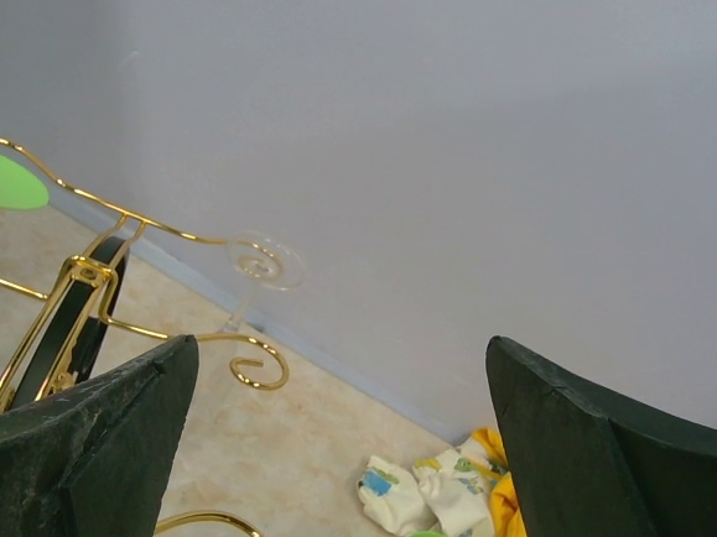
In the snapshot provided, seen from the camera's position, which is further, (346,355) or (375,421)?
(346,355)

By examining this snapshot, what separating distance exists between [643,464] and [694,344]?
622 millimetres

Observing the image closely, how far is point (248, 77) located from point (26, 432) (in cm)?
56.7

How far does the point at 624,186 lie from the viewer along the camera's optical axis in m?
0.521

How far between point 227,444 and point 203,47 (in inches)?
18.21

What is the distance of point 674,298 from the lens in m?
0.559

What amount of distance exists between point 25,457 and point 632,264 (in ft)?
1.990

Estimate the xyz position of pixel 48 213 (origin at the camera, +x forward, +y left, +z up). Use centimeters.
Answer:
(67.9, 43.9, 7.8)

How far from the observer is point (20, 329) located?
0.524m

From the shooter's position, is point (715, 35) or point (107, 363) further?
point (107, 363)

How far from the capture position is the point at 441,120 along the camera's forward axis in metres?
0.541

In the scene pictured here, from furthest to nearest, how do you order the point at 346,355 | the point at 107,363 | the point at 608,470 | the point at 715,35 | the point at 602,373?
the point at 346,355, the point at 602,373, the point at 107,363, the point at 715,35, the point at 608,470

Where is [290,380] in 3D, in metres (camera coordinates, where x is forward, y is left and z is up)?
(0.652, 0.092, -0.151)

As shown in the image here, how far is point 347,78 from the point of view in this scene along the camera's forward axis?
1.796 feet

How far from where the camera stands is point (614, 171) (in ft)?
1.698

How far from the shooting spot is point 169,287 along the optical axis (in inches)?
26.70

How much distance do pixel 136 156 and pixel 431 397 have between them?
54.0cm

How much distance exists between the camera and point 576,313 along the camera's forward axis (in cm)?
59.8

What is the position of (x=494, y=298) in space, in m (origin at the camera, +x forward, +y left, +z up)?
(0.618, -0.173, -0.039)

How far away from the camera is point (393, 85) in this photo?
0.538 meters

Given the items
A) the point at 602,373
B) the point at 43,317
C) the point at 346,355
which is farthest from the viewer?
the point at 346,355

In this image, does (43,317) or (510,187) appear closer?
(43,317)

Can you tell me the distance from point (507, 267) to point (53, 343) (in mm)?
497
